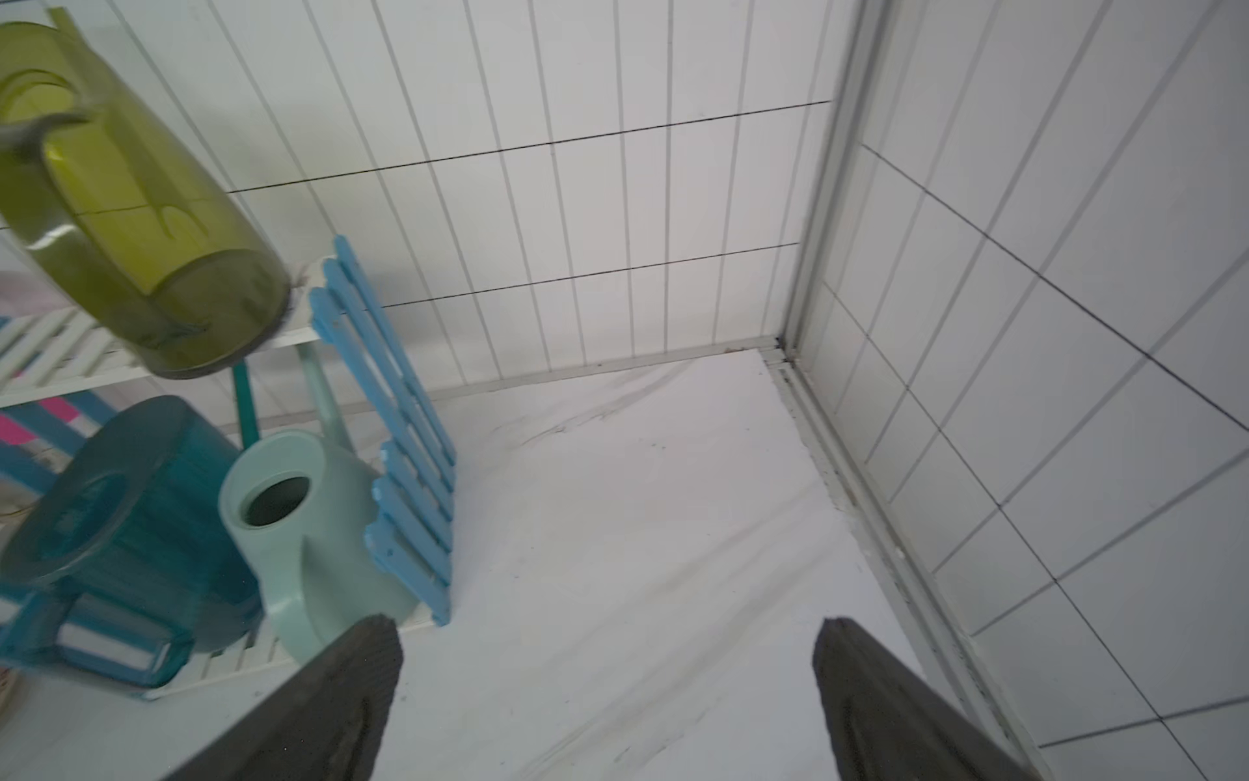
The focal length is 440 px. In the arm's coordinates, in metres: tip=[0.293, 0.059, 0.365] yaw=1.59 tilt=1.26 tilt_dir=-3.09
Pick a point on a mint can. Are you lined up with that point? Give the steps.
Mint can: pixel (319, 540)
Spot straight below the gripper: below the picture
Gap right in the picture ≈ -0.245 m
Gap up in the picture ≈ 0.131 m
Picture right, in the arm's axes = (cos(yaw), sin(yaw)) = (cos(1.59), sin(1.59)) = (-0.019, 1.000)
Picture up, in the arm's axes = (-sin(yaw), cos(yaw)) = (-1.000, -0.019)
Move = gap right × picture right + gap up × picture up = -0.245 × (-0.019, 1.000) + 0.131 × (-1.000, -0.019) = (-0.126, -0.247) m
Target = tip + move = (0.293, 0.059) + (-0.126, -0.247) = (0.167, -0.188) m
Distance to move = √((-0.126)² + (-0.247)²) = 0.277 m
Lined up (within 0.02 m)? 0.277 ≥ 0.02, so no
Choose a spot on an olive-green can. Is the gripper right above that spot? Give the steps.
Olive-green can: pixel (148, 223)
Spot straight below the gripper: below the picture
Gap right in the picture ≈ -0.272 m
Gap up in the picture ≈ 0.210 m
Picture right, in the arm's axes = (cos(yaw), sin(yaw)) = (cos(1.59), sin(1.59)) = (-0.019, 1.000)
Picture up, in the arm's axes = (-sin(yaw), cos(yaw)) = (-1.000, -0.019)
Move = gap right × picture right + gap up × picture up = -0.272 × (-0.019, 1.000) + 0.210 × (-1.000, -0.019) = (-0.205, -0.276) m
Target = tip + move = (0.293, 0.059) + (-0.205, -0.276) = (0.088, -0.217) m
Distance to move = √((-0.205)² + (-0.276)²) = 0.344 m
Lined up (within 0.02 m)? 0.344 ≥ 0.02, so no
